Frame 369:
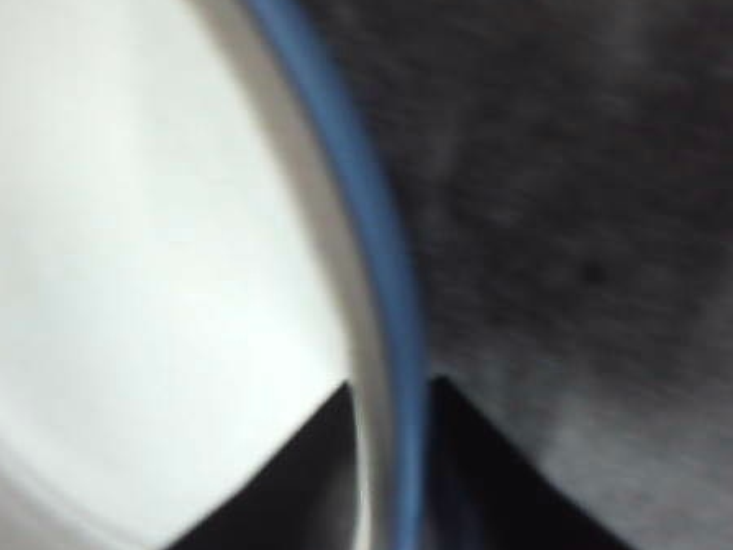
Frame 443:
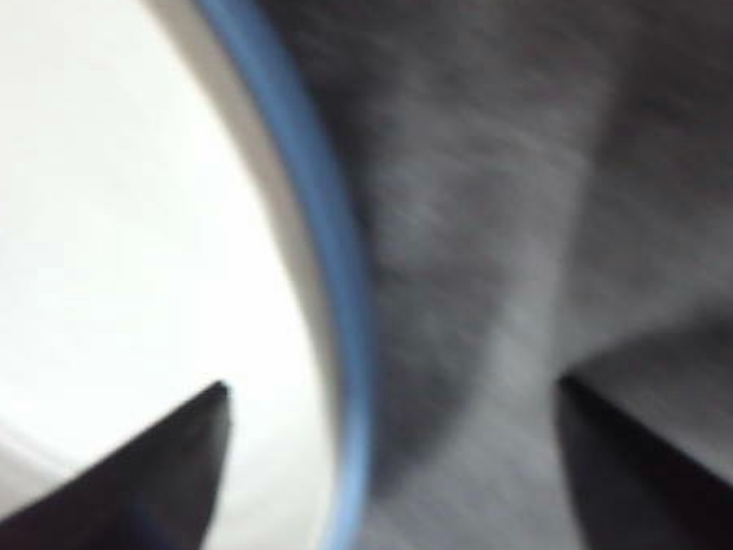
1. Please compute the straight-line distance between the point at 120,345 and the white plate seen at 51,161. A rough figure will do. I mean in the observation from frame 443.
roughly 5 centimeters
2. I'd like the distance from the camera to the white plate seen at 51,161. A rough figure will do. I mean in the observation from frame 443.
roughly 14 centimeters
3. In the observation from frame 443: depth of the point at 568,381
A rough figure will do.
roughly 12 centimeters
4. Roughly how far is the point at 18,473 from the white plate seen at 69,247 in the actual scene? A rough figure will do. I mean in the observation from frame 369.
roughly 8 centimeters
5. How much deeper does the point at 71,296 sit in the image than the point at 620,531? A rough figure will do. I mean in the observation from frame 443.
roughly 7 centimeters
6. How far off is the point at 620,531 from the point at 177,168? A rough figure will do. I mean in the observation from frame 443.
roughly 9 centimeters
